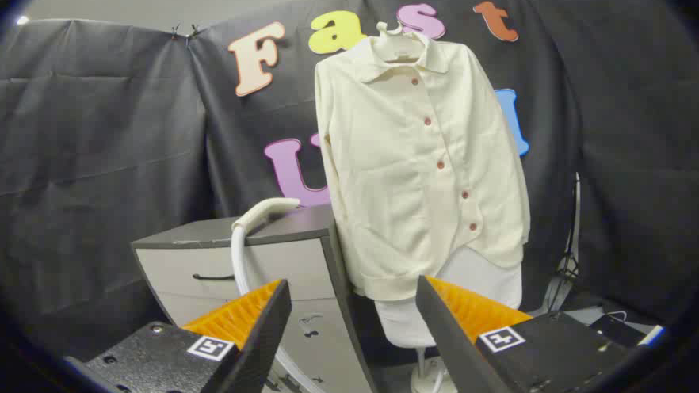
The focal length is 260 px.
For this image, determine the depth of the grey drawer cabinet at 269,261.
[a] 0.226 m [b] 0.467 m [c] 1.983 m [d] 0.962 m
[b] 0.467 m

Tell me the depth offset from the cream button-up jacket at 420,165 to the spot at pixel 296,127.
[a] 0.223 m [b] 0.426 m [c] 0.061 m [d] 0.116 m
[b] 0.426 m

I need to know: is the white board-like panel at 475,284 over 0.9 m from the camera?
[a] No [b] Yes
[a] No

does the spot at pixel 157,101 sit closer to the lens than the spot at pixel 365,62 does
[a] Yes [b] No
[b] No

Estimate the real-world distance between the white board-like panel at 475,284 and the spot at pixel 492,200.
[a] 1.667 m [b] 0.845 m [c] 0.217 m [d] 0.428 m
[c] 0.217 m

